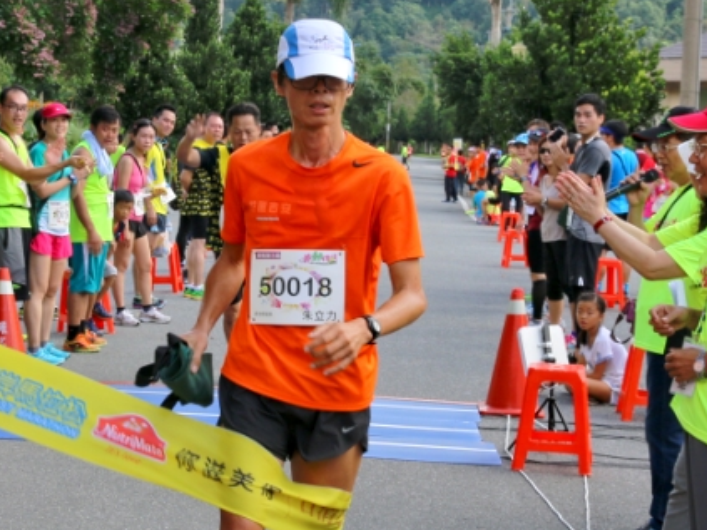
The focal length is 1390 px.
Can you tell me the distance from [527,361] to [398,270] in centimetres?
447

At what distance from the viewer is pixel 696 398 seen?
14.6ft

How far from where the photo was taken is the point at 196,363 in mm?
4103

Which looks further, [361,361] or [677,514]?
[677,514]

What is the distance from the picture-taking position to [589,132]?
36.7 ft

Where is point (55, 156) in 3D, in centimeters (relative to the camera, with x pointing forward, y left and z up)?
(1050, 227, 83)

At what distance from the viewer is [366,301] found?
418cm

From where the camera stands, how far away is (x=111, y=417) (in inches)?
161

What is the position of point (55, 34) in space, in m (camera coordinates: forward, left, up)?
(30.23, 6.52, 5.06)

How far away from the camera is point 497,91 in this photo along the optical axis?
39.8m

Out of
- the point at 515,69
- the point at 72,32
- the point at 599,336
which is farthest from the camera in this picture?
the point at 515,69

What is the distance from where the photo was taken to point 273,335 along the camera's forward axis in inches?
160

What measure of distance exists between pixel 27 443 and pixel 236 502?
449cm

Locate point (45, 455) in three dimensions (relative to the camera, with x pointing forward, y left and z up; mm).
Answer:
(7884, 1776, -1100)

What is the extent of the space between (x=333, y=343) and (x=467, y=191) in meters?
48.1

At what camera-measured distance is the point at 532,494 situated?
752 cm

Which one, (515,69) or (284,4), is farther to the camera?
(284,4)

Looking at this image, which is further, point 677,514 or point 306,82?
point 677,514

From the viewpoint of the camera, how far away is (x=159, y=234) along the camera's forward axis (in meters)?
16.2

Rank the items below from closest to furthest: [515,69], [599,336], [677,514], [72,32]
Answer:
1. [677,514]
2. [599,336]
3. [72,32]
4. [515,69]

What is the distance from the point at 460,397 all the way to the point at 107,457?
21.7 ft

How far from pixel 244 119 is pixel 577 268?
2.94 m

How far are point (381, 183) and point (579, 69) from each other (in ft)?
104
